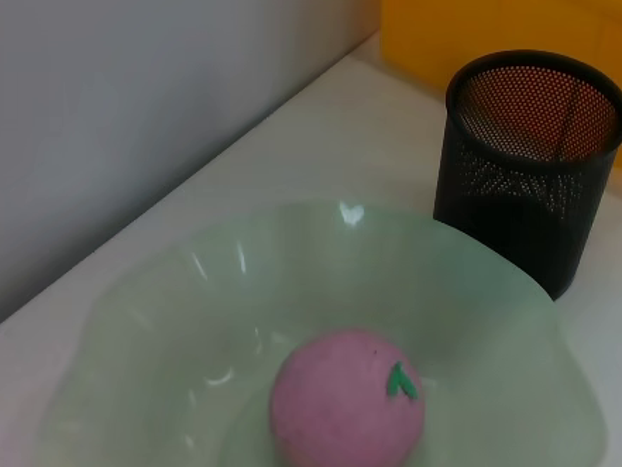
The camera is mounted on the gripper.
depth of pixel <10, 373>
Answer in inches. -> 16.3
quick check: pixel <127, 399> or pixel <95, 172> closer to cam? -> pixel <127, 399>
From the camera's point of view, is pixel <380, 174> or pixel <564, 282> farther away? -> pixel <380, 174>
